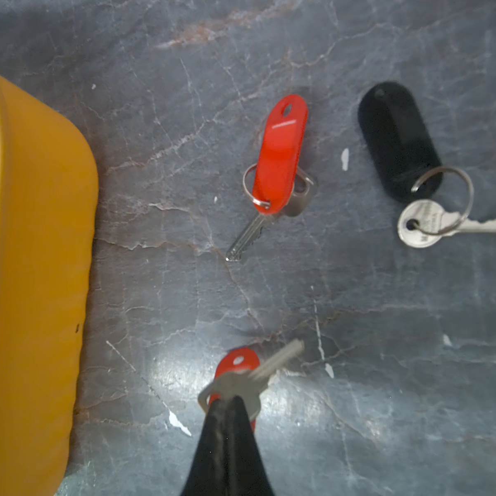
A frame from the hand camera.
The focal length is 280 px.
- Length of the round-headed black-tagged key at (404, 153)?
- About 4.8 cm
- What's the range from the camera to the red-tagged key at (280, 153)?
- About 11.9 cm
- How far from the round-headed black-tagged key at (404, 153) is the red-tagged key at (280, 153)?
- About 5.0 cm
